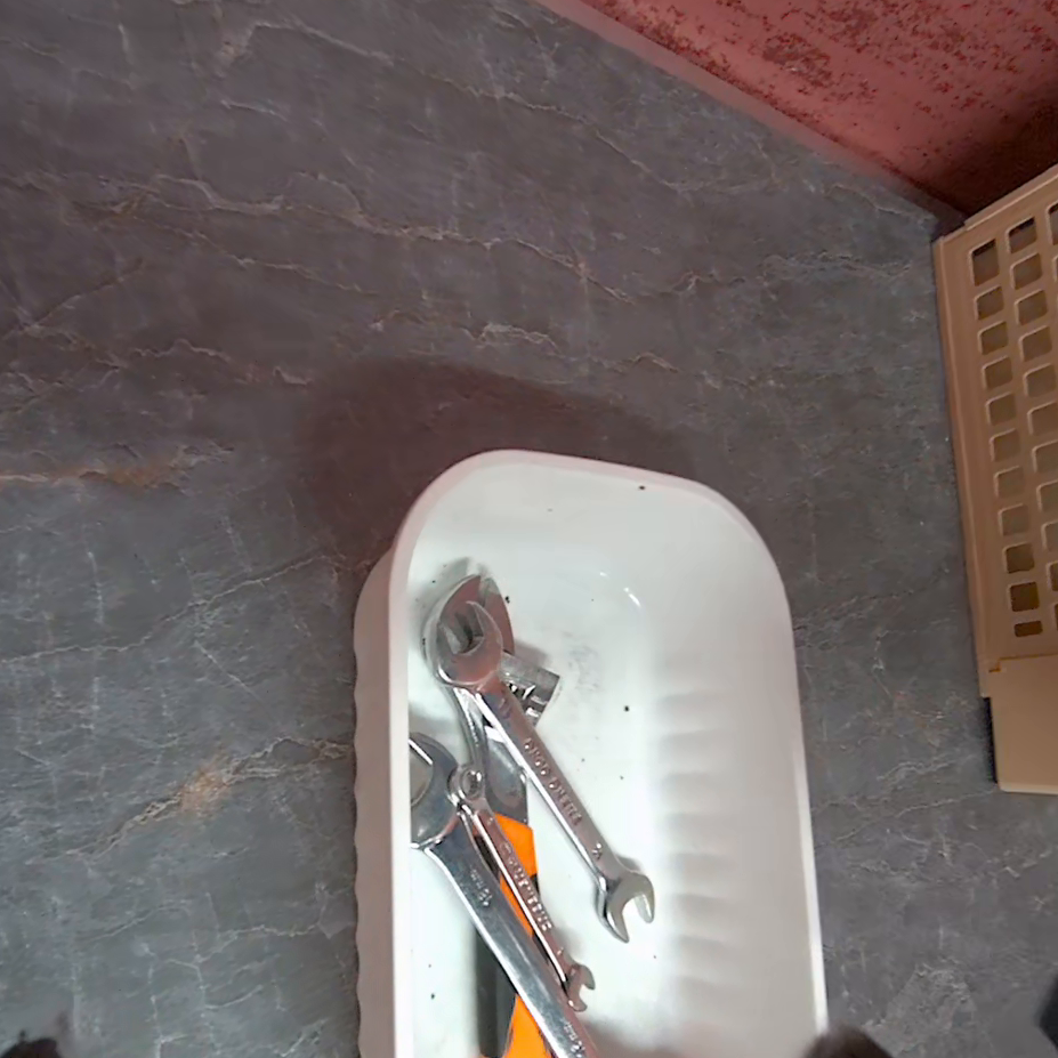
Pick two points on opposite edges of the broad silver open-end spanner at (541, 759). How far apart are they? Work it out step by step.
True size ~ 15.3 cm
Edges: (440, 608), (650, 920)
Size in pixels = sqrt((650 - 440)**2 + (920 - 608)**2) = 376 px
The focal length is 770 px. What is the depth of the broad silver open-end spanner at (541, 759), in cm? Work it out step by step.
Distance from the camera = focal length * true size / size in pixels = 770 * 15.3 / 376 = 31.3 cm
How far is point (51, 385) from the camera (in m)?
0.249
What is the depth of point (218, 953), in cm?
24.8
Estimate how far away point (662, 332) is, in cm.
37.3
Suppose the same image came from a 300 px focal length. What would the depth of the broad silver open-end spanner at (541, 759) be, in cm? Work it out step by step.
Distance from the camera = focal length * true size / size in pixels = 300 * 15.3 / 376 = 12.2 cm
